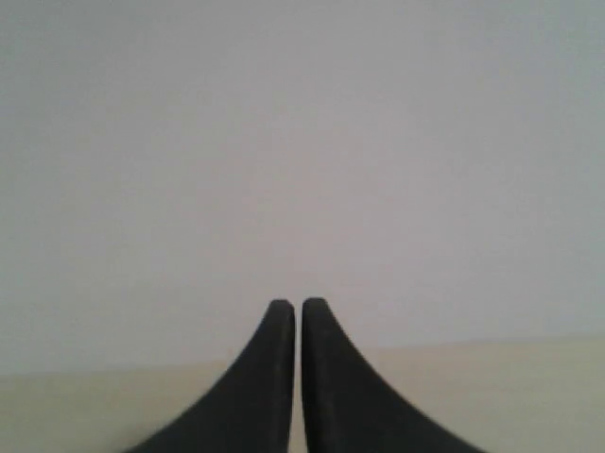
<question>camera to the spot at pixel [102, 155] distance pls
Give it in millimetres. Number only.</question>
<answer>651</answer>
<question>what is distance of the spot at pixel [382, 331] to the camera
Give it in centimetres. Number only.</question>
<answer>74.7</answer>
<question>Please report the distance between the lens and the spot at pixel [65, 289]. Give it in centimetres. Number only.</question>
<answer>74.1</answer>
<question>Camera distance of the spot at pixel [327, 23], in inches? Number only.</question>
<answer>23.1</answer>
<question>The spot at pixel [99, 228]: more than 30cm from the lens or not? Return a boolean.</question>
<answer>True</answer>
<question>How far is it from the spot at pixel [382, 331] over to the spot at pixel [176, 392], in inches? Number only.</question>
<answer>13.2</answer>
